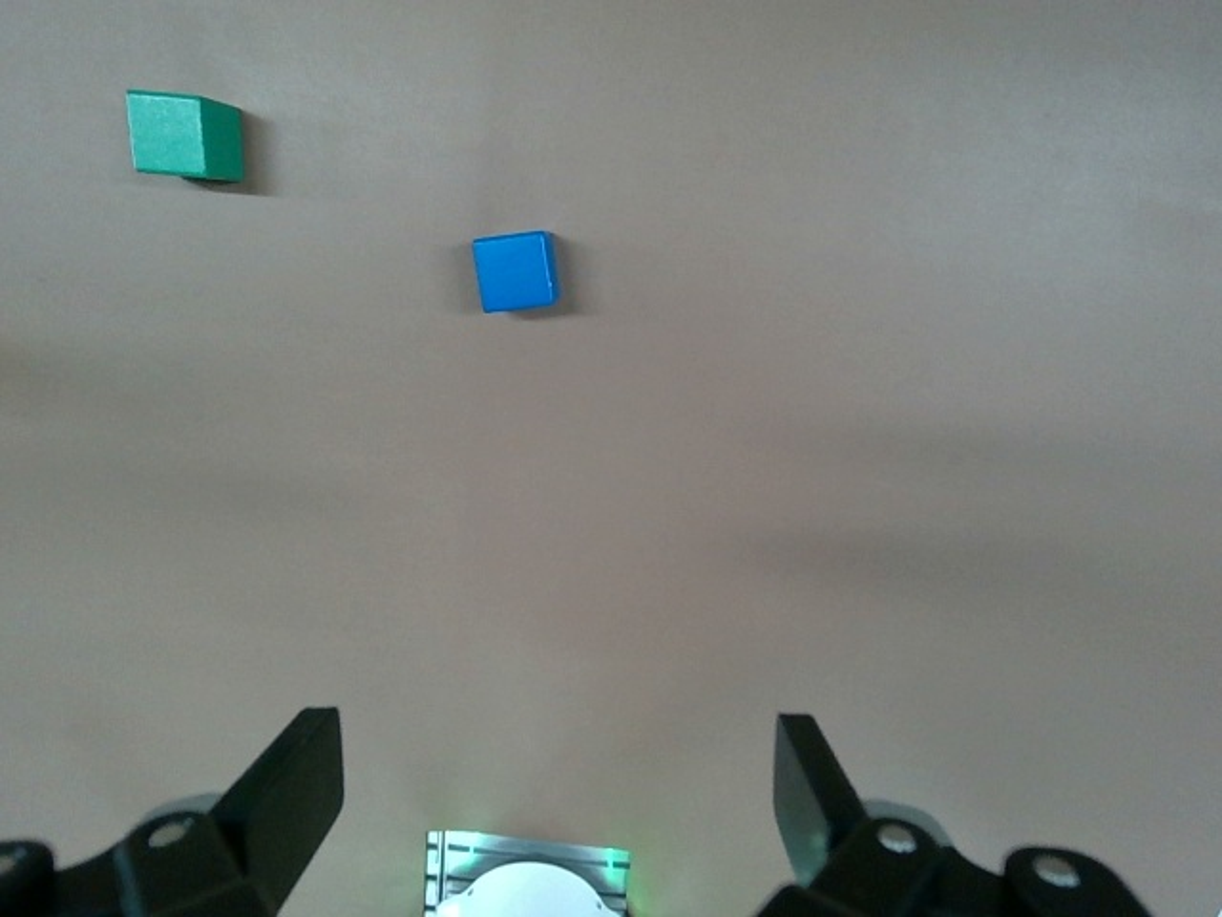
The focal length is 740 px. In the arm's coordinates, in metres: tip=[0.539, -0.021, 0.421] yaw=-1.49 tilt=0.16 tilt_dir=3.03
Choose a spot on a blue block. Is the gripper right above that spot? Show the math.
Blue block: at (516, 266)
Going straight down, the gripper lands at: (613, 390)
Offset right in the image: about -0.064 m
Offset up in the image: about 0.094 m
Image right, in the arm's axes = (cos(yaw), sin(yaw)) = (cos(-1.49), sin(-1.49)) = (0.081, -0.997)
Image up, in the arm's axes = (-sin(yaw), cos(yaw)) = (0.997, 0.081)
Move = offset right * image right + offset up * image up = -0.064 * (0.081, -0.997) + 0.094 * (0.997, 0.081) = (0.089, 0.071) m
Target = tip + move = (0.539, -0.021) + (0.089, 0.071) = (0.628, 0.050) m
Distance to move = sqrt(0.089^2 + 0.071^2) = 0.114 m
Lined up (within 0.02 m)? 0.114 >= 0.02, so no
